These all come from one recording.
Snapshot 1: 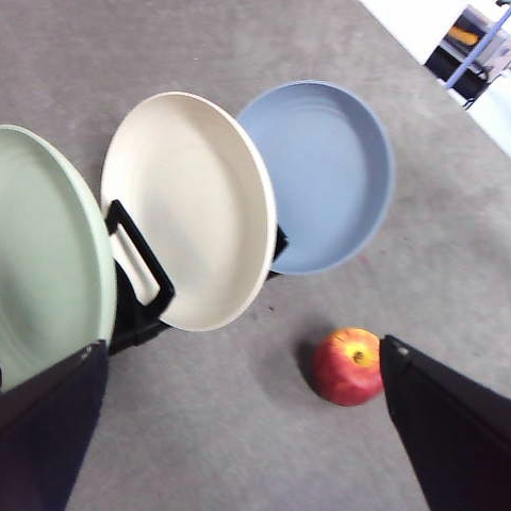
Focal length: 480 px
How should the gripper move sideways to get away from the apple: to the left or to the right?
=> left
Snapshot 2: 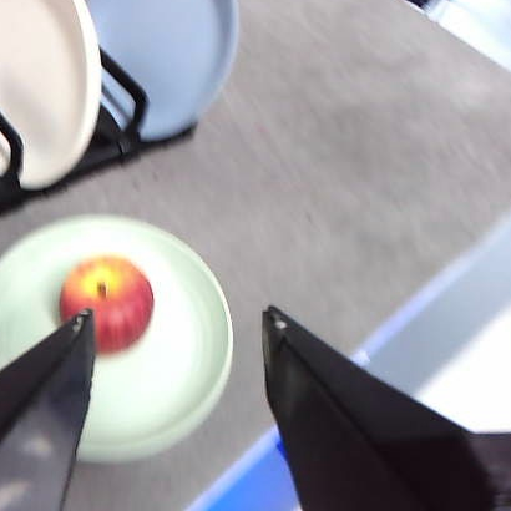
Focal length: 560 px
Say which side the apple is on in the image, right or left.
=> left
